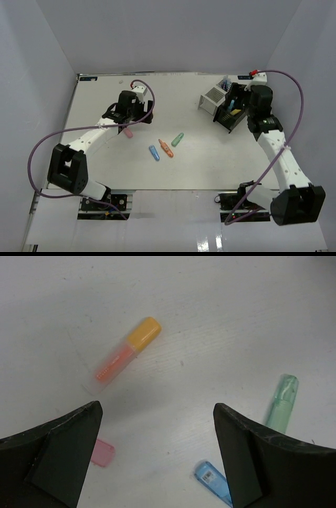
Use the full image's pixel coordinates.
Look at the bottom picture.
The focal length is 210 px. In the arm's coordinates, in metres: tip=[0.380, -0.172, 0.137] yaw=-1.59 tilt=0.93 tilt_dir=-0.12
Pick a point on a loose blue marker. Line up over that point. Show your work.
Loose blue marker: pixel (212, 481)
Going straight down, the gripper lands at: (148, 400)
Error right in the image ≈ 0.083 m
Error up in the image ≈ -0.103 m
Image right, in the arm's axes = (cos(yaw), sin(yaw)) = (cos(-1.59), sin(-1.59)) = (-0.019, -1.000)
Image up, in the arm's axes = (-sin(yaw), cos(yaw)) = (1.000, -0.019)
Move = error right × image right + error up × image up = 0.083 × (-0.019, -1.000) + (-0.103) × (1.000, -0.019) = (-0.105, -0.081) m
Goal = tip + move = (0.380, -0.172) + (-0.105, -0.081) = (0.275, -0.253) m
Length of the move = √((-0.105)² + (-0.081)²) = 0.133 m
Already lined up (within 0.02 m)? 0.133 ≥ 0.02, so no
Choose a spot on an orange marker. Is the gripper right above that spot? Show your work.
Orange marker: pixel (127, 355)
Going straight down, the gripper lands at: (148, 400)
Error right in the image ≈ -0.027 m
Error up in the image ≈ 0.054 m
Image right, in the arm's axes = (cos(yaw), sin(yaw)) = (cos(-1.59), sin(-1.59)) = (-0.019, -1.000)
Image up, in the arm's axes = (-sin(yaw), cos(yaw)) = (1.000, -0.019)
Move = error right × image right + error up × image up = -0.027 × (-0.019, -1.000) + 0.054 × (1.000, -0.019) = (0.055, 0.026) m
Goal = tip + move = (0.380, -0.172) + (0.055, 0.026) = (0.435, -0.146) m
Length of the move = √(0.055² + 0.026²) = 0.061 m
Lined up (within 0.02 m)? 0.061 ≥ 0.02, so no
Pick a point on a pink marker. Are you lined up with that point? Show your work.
Pink marker: pixel (103, 453)
Going straight down, the gripper lands at: (148, 400)
Error right in the image ≈ -0.055 m
Error up in the image ≈ -0.064 m
Image right, in the arm's axes = (cos(yaw), sin(yaw)) = (cos(-1.59), sin(-1.59)) = (-0.019, -1.000)
Image up, in the arm's axes = (-sin(yaw), cos(yaw)) = (1.000, -0.019)
Move = error right × image right + error up × image up = -0.055 × (-0.019, -1.000) + (-0.064) × (1.000, -0.019) = (-0.063, 0.056) m
Goal = tip + move = (0.380, -0.172) + (-0.063, 0.056) = (0.317, -0.116) m
Length of the move = √((-0.063)² + 0.056²) = 0.084 m
Lined up (within 0.02 m)? 0.084 ≥ 0.02, so no
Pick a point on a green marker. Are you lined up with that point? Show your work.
Green marker: pixel (283, 403)
Going straight down, the gripper lands at: (148, 400)
Error right in the image ≈ 0.180 m
Error up in the image ≈ -0.005 m
Image right, in the arm's axes = (cos(yaw), sin(yaw)) = (cos(-1.59), sin(-1.59)) = (-0.019, -1.000)
Image up, in the arm's axes = (-sin(yaw), cos(yaw)) = (1.000, -0.019)
Move = error right × image right + error up × image up = 0.180 × (-0.019, -1.000) + (-0.005) × (1.000, -0.019) = (-0.008, -0.180) m
Goal = tip + move = (0.380, -0.172) + (-0.008, -0.180) = (0.372, -0.352) m
Length of the move = √((-0.008)² + (-0.180)²) = 0.180 m
Lined up (within 0.02 m)? 0.180 ≥ 0.02, so no
